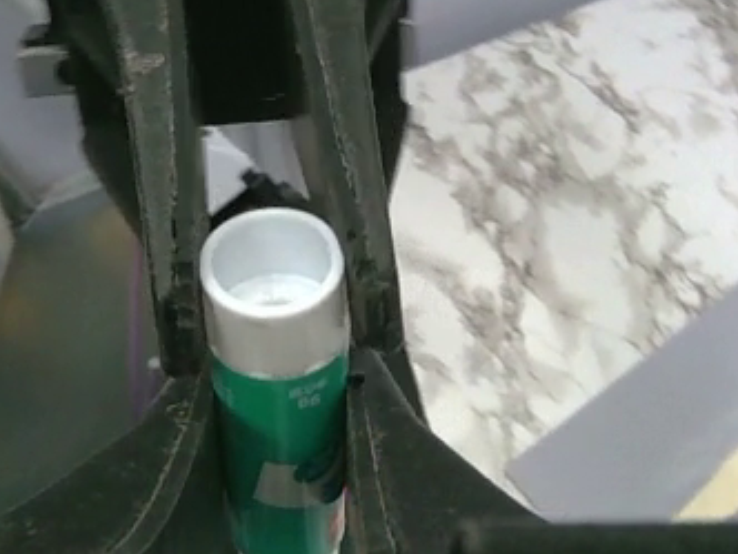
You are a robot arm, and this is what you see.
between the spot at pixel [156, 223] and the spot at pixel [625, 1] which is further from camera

spot at pixel [625, 1]

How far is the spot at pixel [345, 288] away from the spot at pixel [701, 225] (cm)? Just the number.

57.4

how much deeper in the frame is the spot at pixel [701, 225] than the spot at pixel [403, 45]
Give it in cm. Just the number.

46.0

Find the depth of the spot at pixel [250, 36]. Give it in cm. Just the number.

16.7

